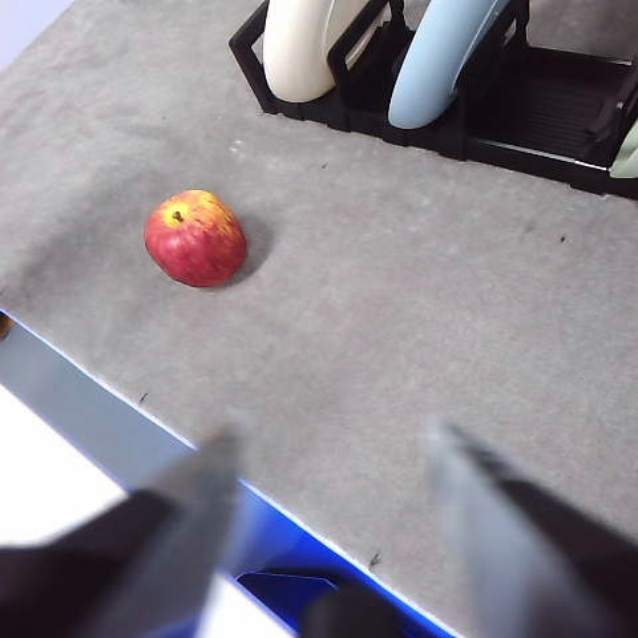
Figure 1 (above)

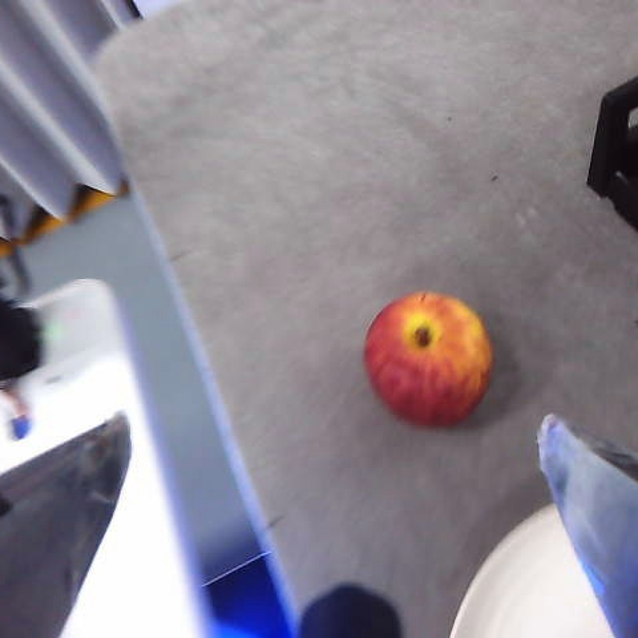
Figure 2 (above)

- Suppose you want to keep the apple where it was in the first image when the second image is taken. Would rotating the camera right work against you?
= no
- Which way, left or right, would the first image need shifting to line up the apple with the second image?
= right
